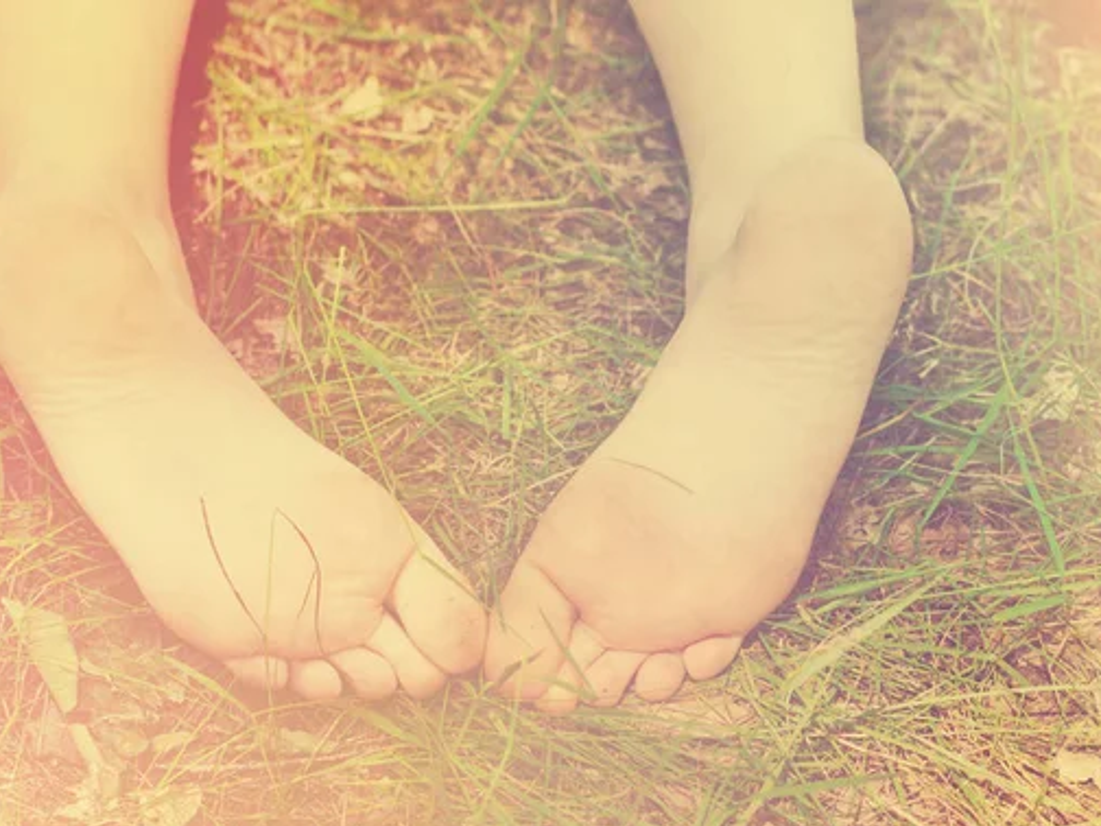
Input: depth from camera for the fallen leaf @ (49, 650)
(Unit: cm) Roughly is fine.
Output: 58 cm
